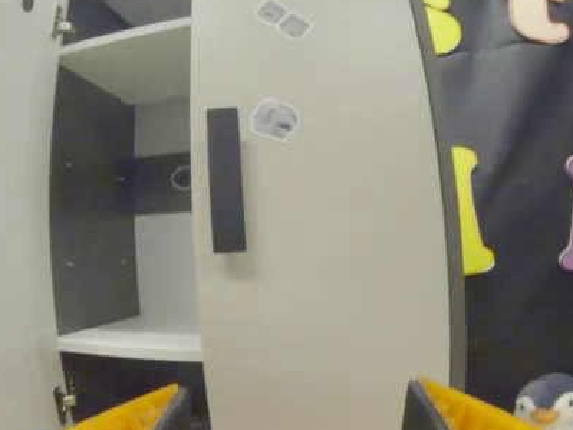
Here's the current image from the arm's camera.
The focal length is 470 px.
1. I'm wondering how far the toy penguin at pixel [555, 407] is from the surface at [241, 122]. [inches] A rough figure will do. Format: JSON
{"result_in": 24}
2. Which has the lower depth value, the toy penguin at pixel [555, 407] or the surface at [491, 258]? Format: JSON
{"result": "toy penguin at pixel [555, 407]"}
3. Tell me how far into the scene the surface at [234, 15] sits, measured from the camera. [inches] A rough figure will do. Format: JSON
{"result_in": 18}
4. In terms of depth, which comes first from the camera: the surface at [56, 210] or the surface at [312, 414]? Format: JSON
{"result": "surface at [312, 414]"}
